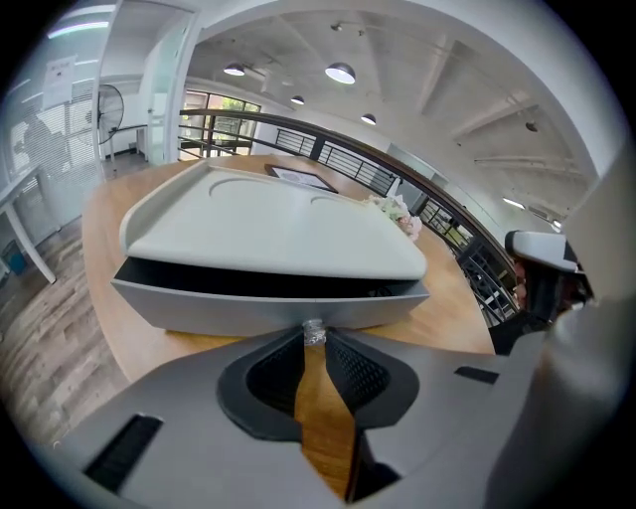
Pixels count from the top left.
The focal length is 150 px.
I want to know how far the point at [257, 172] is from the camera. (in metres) 0.367 metres
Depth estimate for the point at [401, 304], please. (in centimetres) 13.3 centimetres
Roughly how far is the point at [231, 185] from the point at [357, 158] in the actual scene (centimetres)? 641.7 centimetres
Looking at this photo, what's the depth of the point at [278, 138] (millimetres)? 5752 millimetres
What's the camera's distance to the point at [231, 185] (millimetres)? 125 millimetres
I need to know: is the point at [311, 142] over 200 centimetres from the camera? Yep
